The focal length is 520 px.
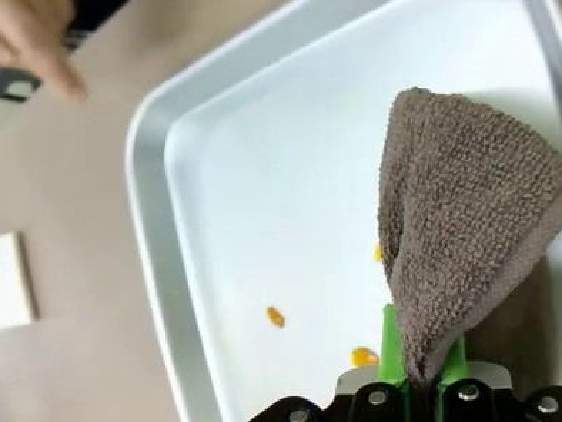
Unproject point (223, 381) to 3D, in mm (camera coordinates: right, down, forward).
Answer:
(-41, 119, 351)

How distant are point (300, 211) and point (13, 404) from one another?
63.0 centimetres

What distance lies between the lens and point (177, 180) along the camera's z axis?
1.195 ft

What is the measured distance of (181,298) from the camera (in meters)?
0.36

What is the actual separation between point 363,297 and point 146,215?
168 mm

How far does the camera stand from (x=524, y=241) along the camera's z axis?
10.7 centimetres

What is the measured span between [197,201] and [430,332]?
261 mm

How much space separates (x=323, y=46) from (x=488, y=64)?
9.6 centimetres

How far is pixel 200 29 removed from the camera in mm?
342

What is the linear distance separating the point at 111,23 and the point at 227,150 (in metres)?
0.19

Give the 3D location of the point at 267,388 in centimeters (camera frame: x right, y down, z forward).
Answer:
(-1.0, 11.5, 32.3)

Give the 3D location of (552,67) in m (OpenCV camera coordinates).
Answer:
(0.118, -0.062, 0.200)

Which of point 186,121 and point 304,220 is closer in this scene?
point 304,220

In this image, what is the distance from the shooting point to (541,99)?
20.5cm

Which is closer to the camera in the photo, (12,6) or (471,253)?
(471,253)

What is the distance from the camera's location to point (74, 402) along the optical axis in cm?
51.8

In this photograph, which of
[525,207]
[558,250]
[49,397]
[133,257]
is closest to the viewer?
[525,207]

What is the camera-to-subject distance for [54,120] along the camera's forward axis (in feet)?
1.61

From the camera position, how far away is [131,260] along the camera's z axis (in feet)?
1.35

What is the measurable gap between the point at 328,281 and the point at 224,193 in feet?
0.31

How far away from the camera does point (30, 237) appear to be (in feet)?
1.79

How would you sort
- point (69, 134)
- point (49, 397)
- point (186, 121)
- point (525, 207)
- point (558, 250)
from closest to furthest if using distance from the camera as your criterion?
point (525, 207) < point (558, 250) < point (186, 121) < point (69, 134) < point (49, 397)

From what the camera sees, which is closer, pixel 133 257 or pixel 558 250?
pixel 558 250
